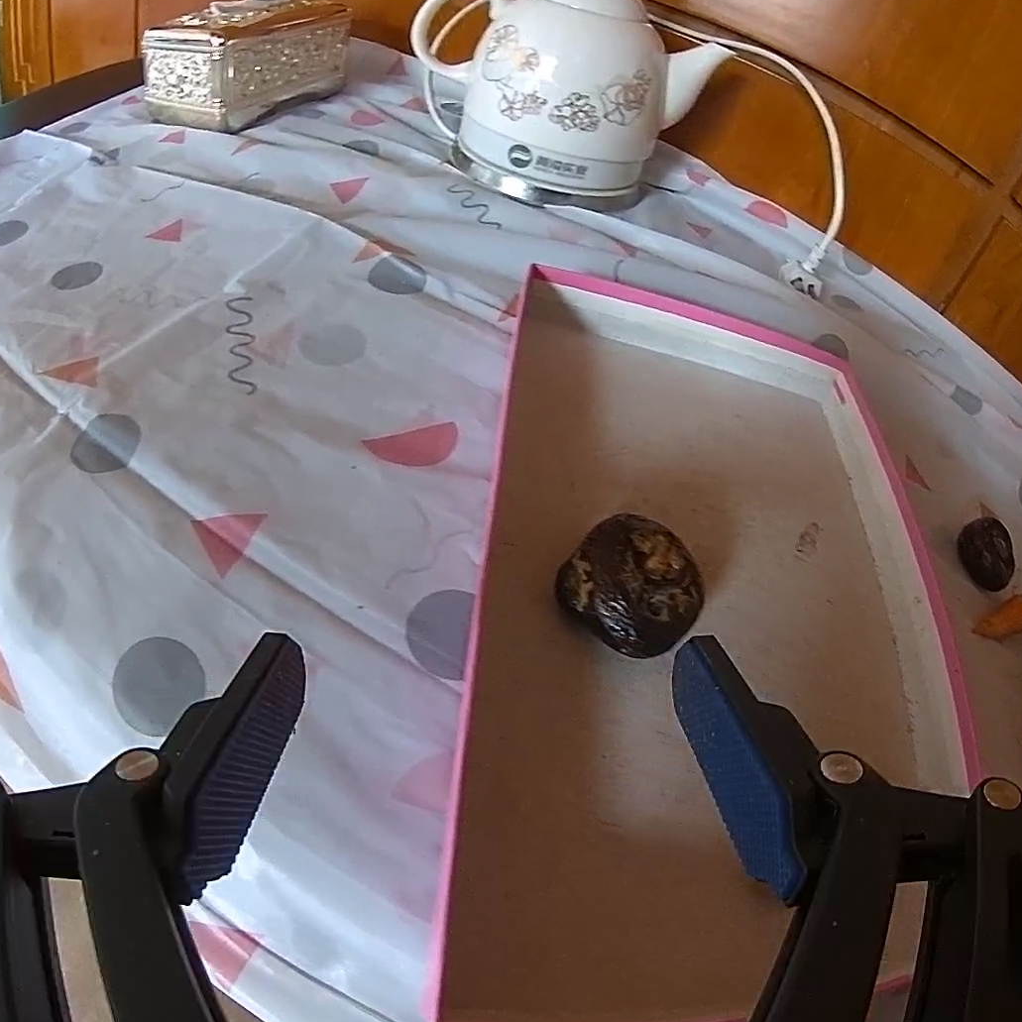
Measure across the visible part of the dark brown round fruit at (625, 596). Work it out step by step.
Real span ≈ 4.0 cm
Endpoints: (595, 634), (674, 535)
Apparent span = sqrt((674 - 595)^2 + (634 - 535)^2) = 127 px
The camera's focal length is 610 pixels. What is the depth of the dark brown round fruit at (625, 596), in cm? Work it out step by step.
Depth = focal length * real span / apparent span = 610 * 4.0 / 127 = 19.2 cm
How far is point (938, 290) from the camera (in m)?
0.419
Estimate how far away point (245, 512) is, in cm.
19.7
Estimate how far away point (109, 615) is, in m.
0.163
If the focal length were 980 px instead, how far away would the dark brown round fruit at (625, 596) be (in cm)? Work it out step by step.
Depth = focal length * real span / apparent span = 980 * 4.0 / 127 = 30.9 cm
